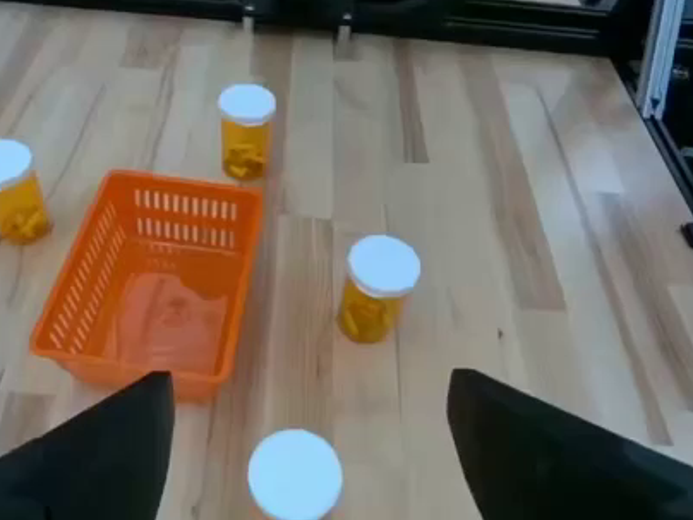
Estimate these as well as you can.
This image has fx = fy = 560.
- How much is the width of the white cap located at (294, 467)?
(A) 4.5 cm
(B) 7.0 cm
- A
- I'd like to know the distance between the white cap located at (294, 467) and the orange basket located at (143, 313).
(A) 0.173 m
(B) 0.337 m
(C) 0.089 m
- A
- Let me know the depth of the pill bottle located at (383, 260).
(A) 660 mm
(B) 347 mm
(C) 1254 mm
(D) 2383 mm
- B
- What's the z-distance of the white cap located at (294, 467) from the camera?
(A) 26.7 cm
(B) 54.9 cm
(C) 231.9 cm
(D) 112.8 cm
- A
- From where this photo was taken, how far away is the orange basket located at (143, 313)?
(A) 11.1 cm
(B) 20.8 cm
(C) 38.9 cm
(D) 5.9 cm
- C
